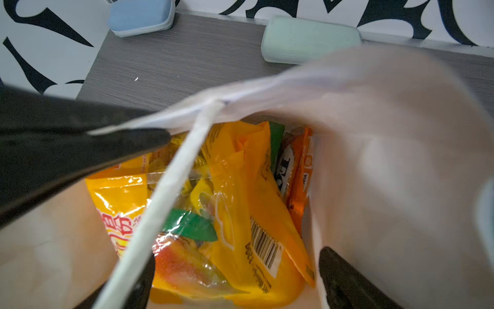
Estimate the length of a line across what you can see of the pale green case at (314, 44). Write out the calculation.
Physical size ~ 14.4 cm
Edge pixels: (262, 37), (343, 48)
Apparent size = sqrt((343 - 262)**2 + (48 - 37)**2) = 82 px
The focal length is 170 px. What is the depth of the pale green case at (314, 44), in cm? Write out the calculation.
Depth = focal length * physical size / apparent size = 170 * 14.4 / 82 = 29.9 cm
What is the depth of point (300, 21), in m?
0.32
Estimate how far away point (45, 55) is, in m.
0.44
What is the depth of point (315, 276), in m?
0.14
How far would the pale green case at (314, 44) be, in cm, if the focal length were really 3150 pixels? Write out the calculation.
Depth = focal length * physical size / apparent size = 3150 * 14.4 / 82 = 553.2 cm
